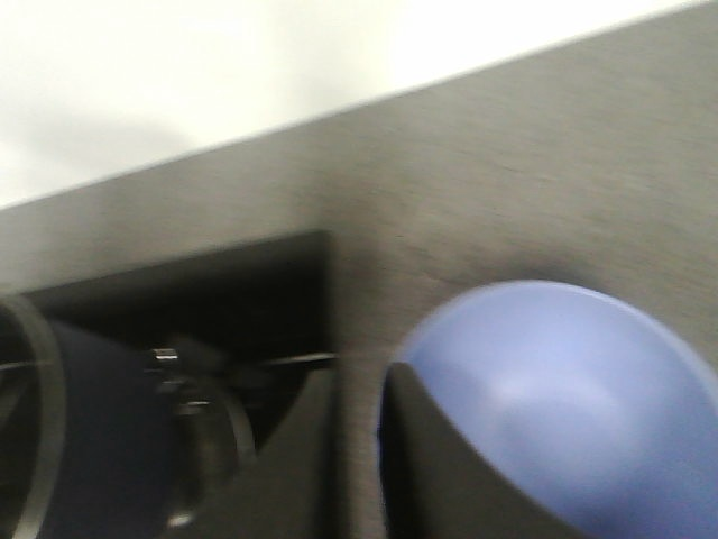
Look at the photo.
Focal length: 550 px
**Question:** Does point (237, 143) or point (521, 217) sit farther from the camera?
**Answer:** point (237, 143)

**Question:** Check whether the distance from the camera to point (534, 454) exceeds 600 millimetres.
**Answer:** no

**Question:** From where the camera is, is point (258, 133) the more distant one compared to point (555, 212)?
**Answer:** yes

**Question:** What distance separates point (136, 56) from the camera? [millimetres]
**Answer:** 405 millimetres

